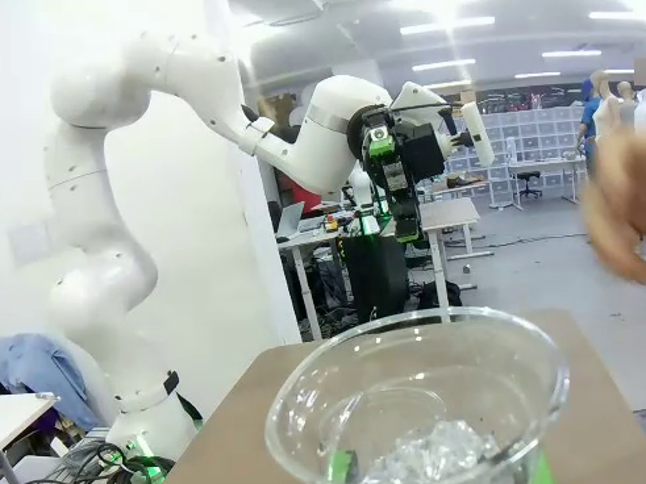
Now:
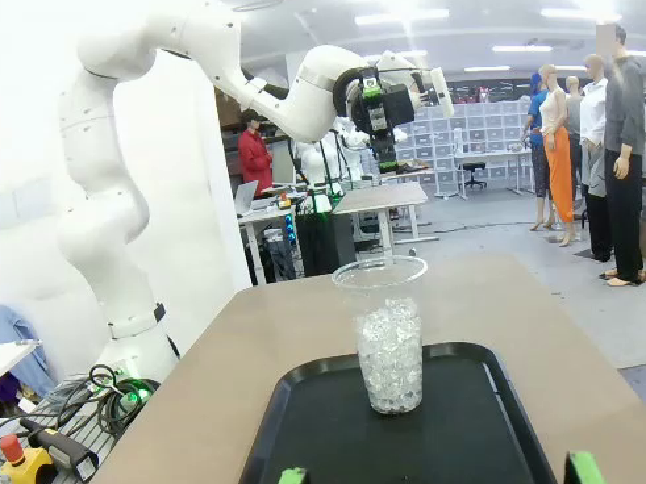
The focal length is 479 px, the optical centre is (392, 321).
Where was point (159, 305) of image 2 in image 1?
[172, 374]
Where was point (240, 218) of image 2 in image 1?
[284, 244]
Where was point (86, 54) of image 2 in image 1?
[61, 106]
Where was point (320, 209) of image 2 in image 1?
[367, 231]
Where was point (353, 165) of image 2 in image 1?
hidden
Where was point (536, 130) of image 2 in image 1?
[590, 139]
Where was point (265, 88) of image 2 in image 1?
[271, 131]
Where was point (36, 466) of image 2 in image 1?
out of view
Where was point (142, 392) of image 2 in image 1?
[154, 471]
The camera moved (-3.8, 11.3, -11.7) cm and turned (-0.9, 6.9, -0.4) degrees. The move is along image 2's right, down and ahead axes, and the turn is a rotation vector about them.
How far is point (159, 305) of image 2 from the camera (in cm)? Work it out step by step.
Same point in image 1: (172, 374)
Lens distortion: too large to triangulate
Estimated depth: about 87.6 cm
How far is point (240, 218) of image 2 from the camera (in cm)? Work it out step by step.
Same point in image 1: (284, 244)
Lens distortion: too large to triangulate
Estimated depth: about 299.1 cm
